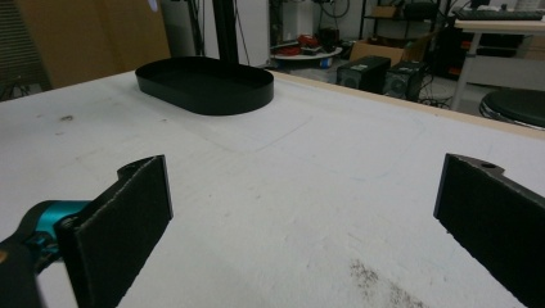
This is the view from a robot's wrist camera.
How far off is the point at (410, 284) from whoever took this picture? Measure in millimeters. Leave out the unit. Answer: 176
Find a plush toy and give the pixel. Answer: no plush toy in this image
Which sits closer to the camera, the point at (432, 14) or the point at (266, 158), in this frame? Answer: point at (266, 158)
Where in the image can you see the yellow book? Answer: not visible
